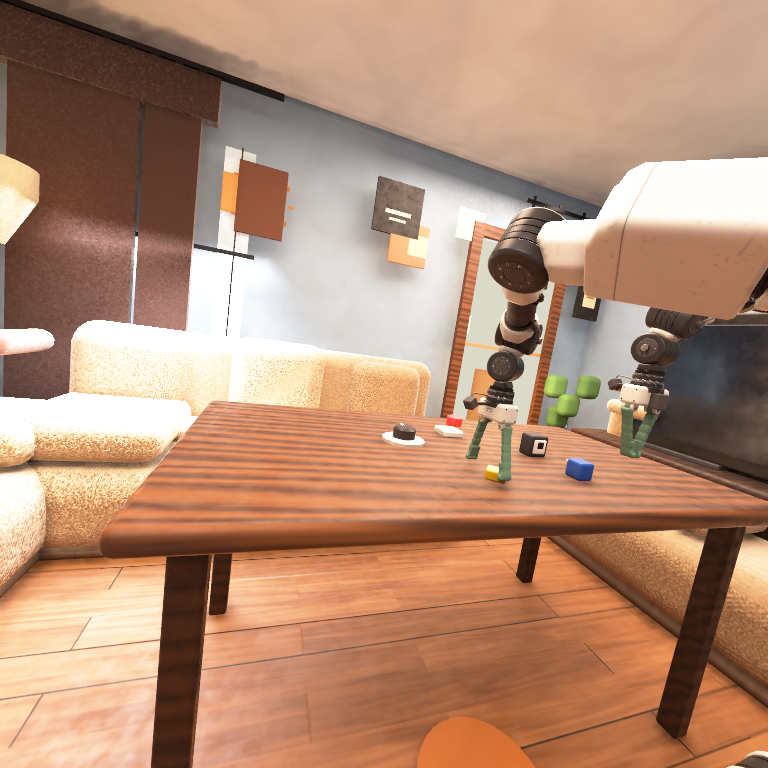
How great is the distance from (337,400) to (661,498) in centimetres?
180.3

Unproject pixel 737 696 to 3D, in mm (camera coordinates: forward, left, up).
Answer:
(1240, -1274, -1126)

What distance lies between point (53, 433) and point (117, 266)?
54.65 inches

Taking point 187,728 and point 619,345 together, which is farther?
point 619,345

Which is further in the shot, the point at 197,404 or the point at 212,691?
the point at 197,404

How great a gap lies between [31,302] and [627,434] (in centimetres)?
317.5

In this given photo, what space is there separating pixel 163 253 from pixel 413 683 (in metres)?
2.736

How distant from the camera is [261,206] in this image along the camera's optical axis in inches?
97.59

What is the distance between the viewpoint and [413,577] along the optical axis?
5.325 feet

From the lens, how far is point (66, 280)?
7.232 feet

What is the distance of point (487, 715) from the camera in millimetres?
1047

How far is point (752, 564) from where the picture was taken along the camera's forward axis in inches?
54.98

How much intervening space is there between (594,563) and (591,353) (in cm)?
256.4

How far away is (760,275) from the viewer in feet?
1.157

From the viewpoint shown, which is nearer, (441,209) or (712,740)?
(712,740)

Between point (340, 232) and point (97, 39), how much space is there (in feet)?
5.790

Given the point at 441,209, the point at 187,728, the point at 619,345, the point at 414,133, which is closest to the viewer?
the point at 187,728

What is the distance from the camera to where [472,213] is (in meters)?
2.983

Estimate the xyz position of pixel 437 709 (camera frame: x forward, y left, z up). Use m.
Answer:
(1.043, -0.162, -0.987)

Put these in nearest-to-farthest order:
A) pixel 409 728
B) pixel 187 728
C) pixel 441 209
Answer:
pixel 187 728 → pixel 409 728 → pixel 441 209

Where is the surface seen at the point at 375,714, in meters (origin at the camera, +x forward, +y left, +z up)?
(1.003, 0.025, -0.964)

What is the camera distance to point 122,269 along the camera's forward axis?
2283 mm

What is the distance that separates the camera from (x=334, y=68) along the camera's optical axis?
227.3cm
